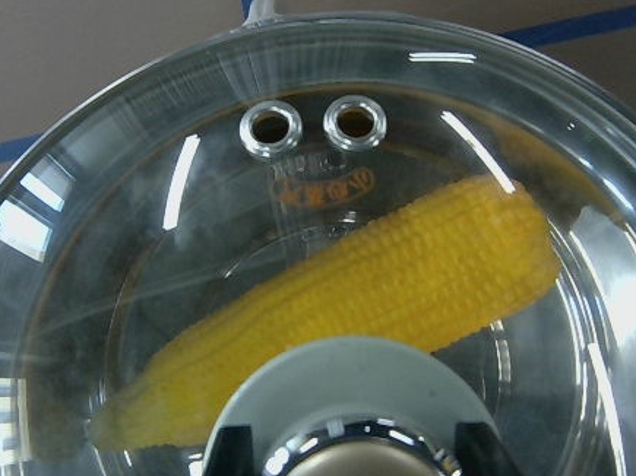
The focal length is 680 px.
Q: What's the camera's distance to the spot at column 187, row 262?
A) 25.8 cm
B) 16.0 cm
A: A
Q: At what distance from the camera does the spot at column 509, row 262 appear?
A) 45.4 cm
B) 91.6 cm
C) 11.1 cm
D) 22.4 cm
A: D
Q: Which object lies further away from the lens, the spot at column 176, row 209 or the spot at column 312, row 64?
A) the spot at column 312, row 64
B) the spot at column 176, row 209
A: B
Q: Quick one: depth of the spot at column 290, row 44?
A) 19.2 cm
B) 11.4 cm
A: A
